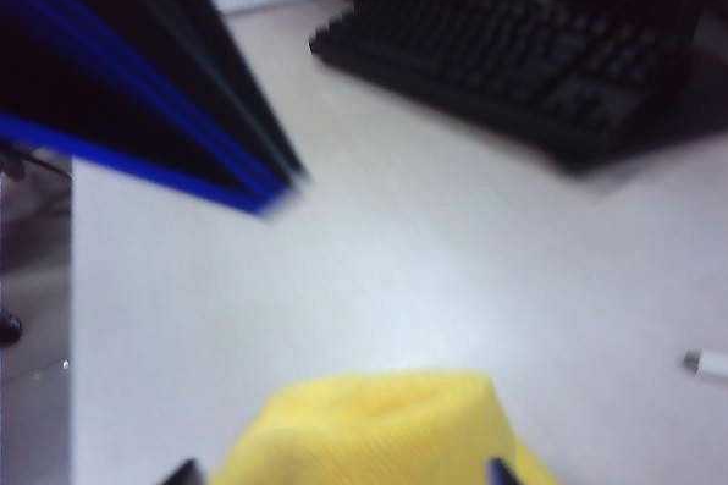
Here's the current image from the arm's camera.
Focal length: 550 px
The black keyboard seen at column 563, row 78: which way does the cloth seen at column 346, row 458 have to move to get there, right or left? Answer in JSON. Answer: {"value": "right"}
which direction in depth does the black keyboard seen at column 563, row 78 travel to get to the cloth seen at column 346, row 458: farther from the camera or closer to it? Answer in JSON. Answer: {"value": "closer"}
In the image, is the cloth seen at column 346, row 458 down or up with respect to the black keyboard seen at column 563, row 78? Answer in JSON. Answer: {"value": "down"}
